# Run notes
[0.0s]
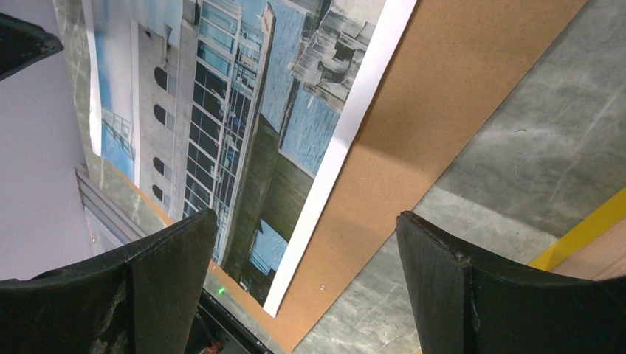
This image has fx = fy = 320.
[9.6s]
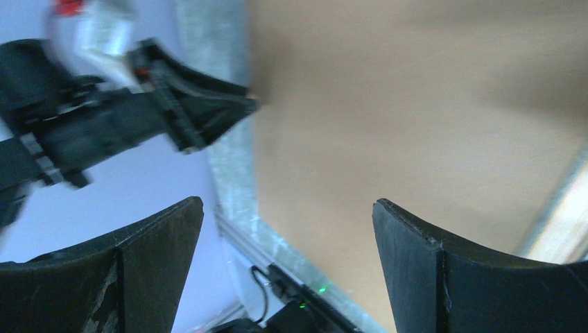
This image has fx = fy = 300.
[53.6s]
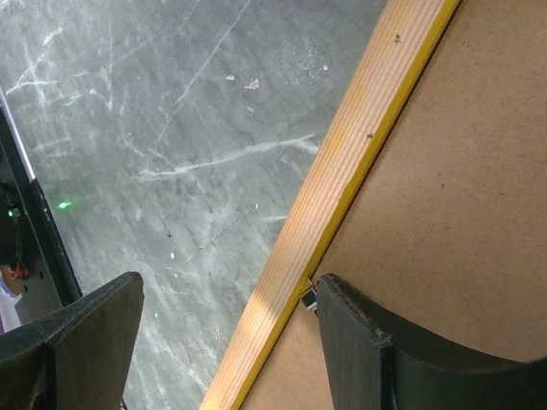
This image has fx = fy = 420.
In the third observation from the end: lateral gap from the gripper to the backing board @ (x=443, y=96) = 0.063 metres right
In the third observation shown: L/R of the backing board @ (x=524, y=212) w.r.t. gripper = right
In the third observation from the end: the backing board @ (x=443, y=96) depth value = 0.146 metres
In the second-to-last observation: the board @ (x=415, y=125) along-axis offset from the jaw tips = 0.079 metres
